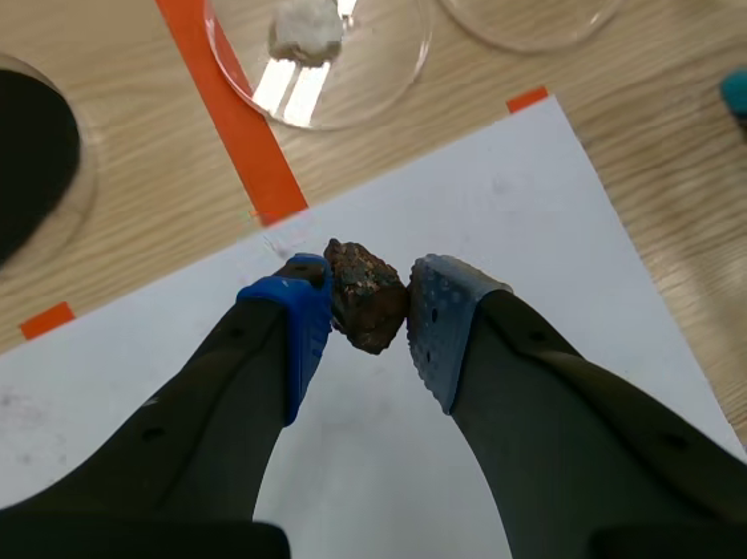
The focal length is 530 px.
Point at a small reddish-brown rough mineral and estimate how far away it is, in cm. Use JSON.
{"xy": [370, 294], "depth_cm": 14.7}
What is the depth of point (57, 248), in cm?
20.2
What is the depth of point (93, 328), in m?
0.201
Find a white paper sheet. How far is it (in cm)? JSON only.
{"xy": [376, 490], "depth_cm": 20.3}
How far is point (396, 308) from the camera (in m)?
0.152
